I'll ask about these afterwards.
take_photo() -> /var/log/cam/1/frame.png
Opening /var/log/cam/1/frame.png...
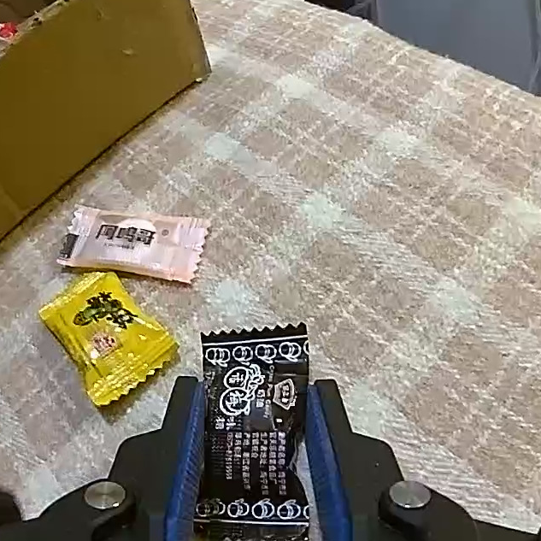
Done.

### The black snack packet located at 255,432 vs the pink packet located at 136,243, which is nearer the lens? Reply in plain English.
The black snack packet is in front.

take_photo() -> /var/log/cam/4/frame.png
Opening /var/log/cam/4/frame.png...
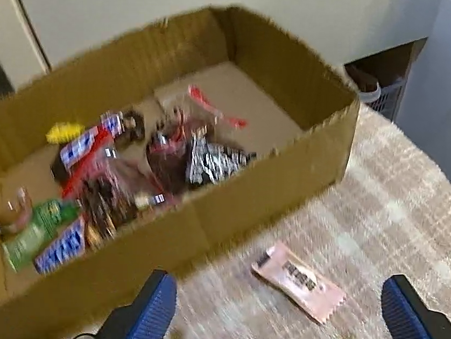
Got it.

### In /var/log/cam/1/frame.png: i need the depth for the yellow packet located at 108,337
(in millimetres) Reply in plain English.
About 141 mm from the camera.

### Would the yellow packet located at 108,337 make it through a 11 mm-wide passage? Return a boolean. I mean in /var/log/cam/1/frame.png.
False

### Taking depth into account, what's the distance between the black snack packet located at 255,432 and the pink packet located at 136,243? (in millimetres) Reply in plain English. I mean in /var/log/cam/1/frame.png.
About 72 mm, straight-line.

